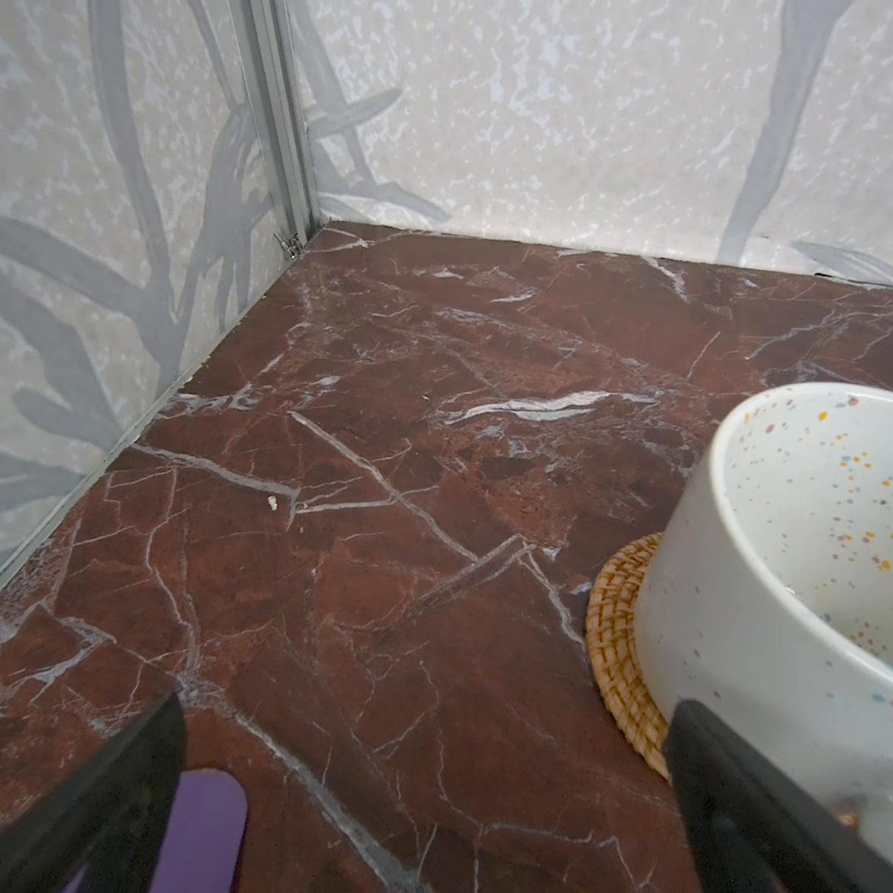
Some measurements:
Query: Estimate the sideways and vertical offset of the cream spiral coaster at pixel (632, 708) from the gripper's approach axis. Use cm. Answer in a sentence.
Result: The in-plane displacement from the gripper axis to the cream spiral coaster at pixel (632, 708) amounts to 7.7 centimeters right and 7.4 centimeters down.
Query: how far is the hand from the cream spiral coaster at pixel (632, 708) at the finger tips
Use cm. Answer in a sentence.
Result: Right now, the cream spiral coaster is 12.3 centimeters from the gripper tips.
